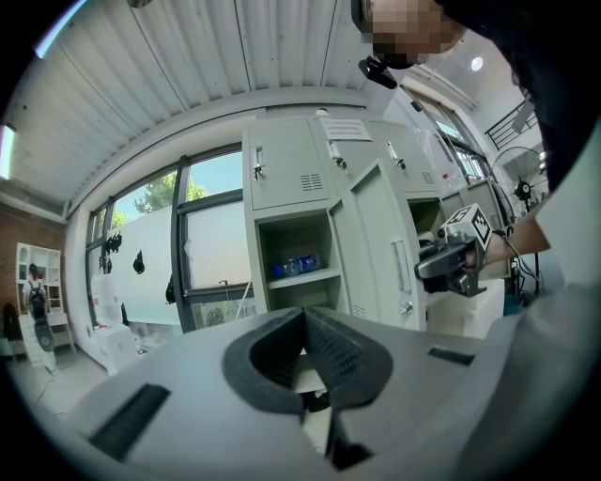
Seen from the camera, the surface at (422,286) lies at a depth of 0.18 meters.
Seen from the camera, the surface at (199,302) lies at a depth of 1.01 meters.
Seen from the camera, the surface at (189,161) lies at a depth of 1.28 meters.
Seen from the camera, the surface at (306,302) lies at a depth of 0.79 meters.
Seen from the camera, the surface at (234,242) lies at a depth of 1.16 meters.
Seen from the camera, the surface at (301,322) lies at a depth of 0.10 meters.
